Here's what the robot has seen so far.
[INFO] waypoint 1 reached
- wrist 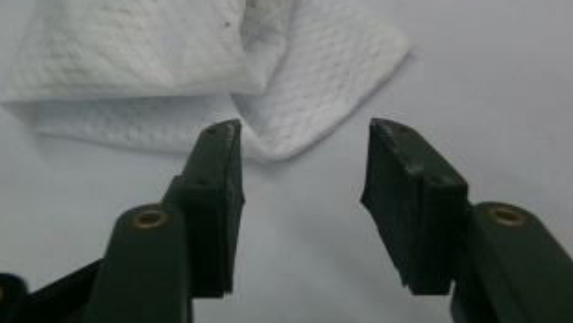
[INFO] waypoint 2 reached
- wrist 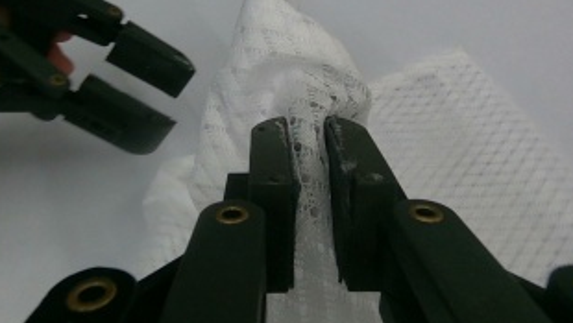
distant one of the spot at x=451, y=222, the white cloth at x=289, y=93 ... white cloth at x=289, y=93
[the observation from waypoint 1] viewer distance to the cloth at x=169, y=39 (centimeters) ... 14.7
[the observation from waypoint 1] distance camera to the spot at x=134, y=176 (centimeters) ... 17.1
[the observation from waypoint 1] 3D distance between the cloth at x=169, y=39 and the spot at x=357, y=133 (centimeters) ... 8.3
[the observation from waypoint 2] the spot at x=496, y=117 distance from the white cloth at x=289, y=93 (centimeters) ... 15.3
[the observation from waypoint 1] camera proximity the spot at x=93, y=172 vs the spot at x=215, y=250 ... spot at x=215, y=250
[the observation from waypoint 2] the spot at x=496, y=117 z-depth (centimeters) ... 21.2
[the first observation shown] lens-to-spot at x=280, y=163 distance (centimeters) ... 16.4
